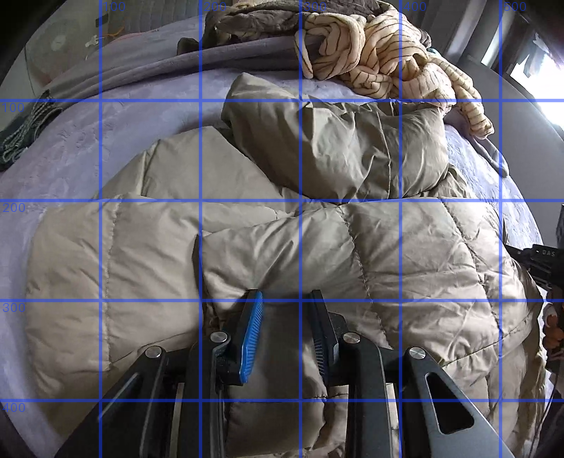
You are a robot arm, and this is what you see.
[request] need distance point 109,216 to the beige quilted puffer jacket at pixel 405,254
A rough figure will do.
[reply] 17cm
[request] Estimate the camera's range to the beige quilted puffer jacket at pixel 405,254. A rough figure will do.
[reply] 12cm
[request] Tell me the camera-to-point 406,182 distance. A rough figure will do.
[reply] 16cm
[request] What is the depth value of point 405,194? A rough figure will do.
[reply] 16cm
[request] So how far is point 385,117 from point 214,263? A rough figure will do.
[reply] 20cm
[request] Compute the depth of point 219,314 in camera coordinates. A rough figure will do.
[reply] 10cm
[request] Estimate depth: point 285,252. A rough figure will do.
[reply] 11cm
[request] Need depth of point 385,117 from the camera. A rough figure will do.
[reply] 17cm
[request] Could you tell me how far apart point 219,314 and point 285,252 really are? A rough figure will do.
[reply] 4cm
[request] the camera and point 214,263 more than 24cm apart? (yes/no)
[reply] no
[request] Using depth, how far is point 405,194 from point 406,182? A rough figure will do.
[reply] 1cm
